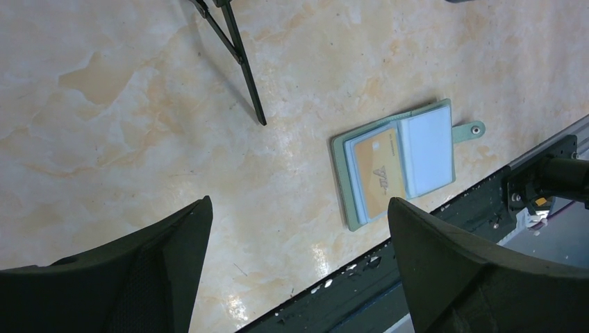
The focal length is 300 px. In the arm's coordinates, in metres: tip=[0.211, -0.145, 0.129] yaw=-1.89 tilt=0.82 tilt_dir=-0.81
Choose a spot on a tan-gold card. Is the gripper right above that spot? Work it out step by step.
Tan-gold card: pixel (375, 173)
Spot straight below the gripper: (236, 168)
Gap right in the image ≈ 0.144 m
Gap up in the image ≈ -0.014 m
Image right, in the arm's axes = (cos(yaw), sin(yaw)) = (cos(-1.89), sin(-1.89)) = (-0.314, -0.949)
Image up, in the arm's axes = (-sin(yaw), cos(yaw)) = (0.949, -0.314)
Move = gap right × image right + gap up × image up = 0.144 × (-0.314, -0.949) + (-0.014) × (0.949, -0.314) = (-0.059, -0.132) m
Target = tip + move = (0.211, -0.145) + (-0.059, -0.132) = (0.152, -0.277) m
Length of the move = √((-0.059)² + (-0.132)²) = 0.145 m
Lined up (within 0.02 m)? 0.145 ≥ 0.02, so no
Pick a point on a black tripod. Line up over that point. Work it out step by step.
Black tripod: pixel (243, 66)
Spot straight below the gripper: (236, 168)
Gap right in the image ≈ -0.002 m
Gap up in the image ≈ 0.077 m
Image right, in the arm's axes = (cos(yaw), sin(yaw)) = (cos(-1.89), sin(-1.89)) = (-0.314, -0.949)
Image up, in the arm's axes = (-sin(yaw), cos(yaw)) = (0.949, -0.314)
Move = gap right × image right + gap up × image up = -0.002 × (-0.314, -0.949) + 0.077 × (0.949, -0.314) = (0.074, -0.022) m
Target = tip + move = (0.211, -0.145) + (0.074, -0.022) = (0.285, -0.167) m
Length of the move = √(0.074² + (-0.022)²) = 0.077 m
Lined up to begin with (within 0.02 m)? 0.077 ≥ 0.02, so no
